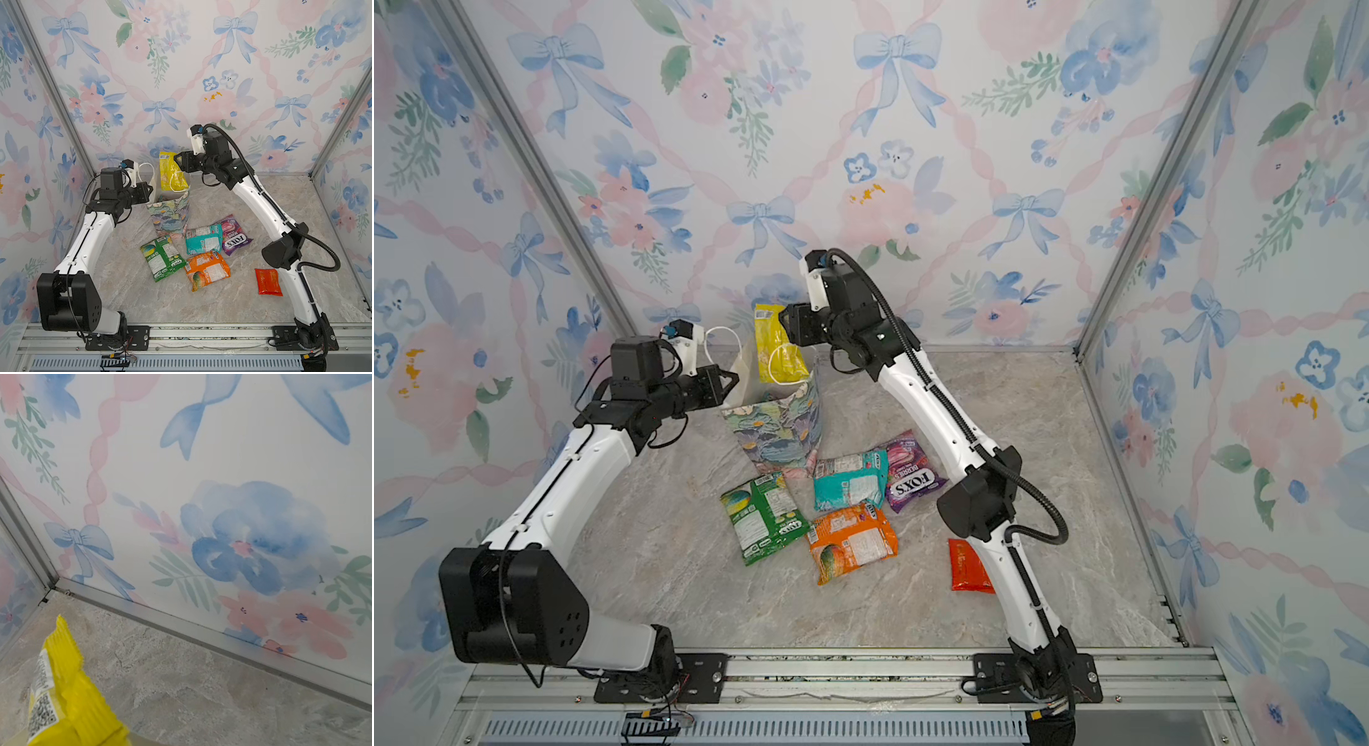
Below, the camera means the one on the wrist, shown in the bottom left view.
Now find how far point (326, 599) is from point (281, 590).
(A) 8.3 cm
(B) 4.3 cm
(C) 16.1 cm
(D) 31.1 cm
B
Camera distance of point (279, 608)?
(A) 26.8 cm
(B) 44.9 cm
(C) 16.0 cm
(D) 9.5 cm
B
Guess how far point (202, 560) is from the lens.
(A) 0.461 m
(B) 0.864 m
A
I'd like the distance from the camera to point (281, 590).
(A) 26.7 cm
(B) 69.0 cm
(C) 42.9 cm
C
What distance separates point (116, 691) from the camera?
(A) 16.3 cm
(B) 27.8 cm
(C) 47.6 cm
C
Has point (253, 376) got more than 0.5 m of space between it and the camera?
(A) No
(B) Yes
A
